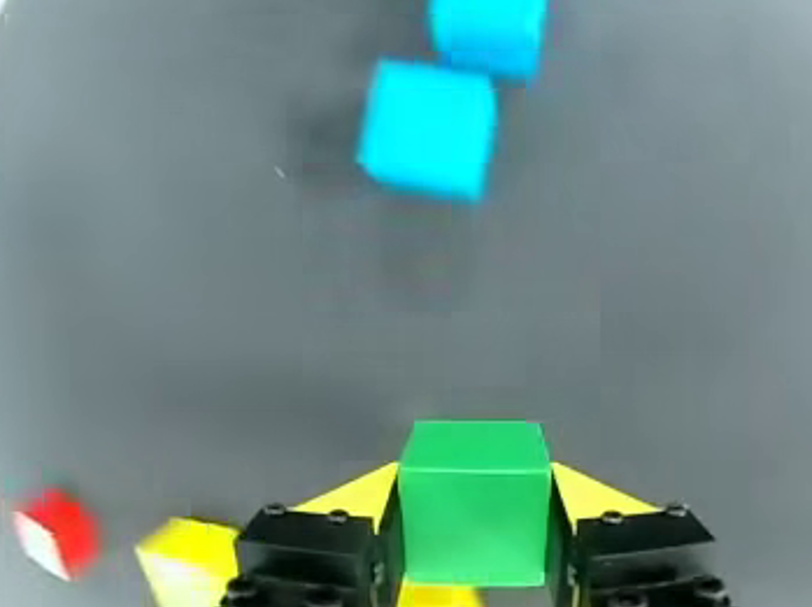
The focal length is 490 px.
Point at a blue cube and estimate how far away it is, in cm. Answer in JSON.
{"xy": [429, 117], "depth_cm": 12.3}
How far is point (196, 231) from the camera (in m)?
0.160
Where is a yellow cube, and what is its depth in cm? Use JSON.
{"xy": [184, 559], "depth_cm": 13.4}
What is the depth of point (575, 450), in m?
0.153
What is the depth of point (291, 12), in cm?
15.5
